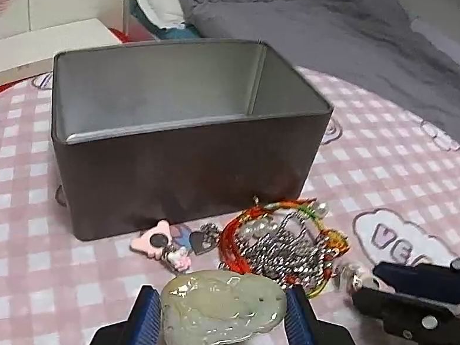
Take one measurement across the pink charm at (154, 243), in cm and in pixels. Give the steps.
Real span ≈ 1.9 cm
Endpoints: (140, 253), (170, 232)
Apparent span = √((170 - 140)² + (253 - 232)²) = 37 px
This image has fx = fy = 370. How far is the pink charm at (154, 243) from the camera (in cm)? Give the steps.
Distance = focal length · real span / apparent span = 370 · 1.9 / 37 = 19.0 cm
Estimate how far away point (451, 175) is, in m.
0.285
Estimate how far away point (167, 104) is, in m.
0.250
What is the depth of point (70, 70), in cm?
20.1
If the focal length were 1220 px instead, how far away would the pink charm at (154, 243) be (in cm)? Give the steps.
Distance = focal length · real span / apparent span = 1220 · 1.9 / 37 = 62.6 cm
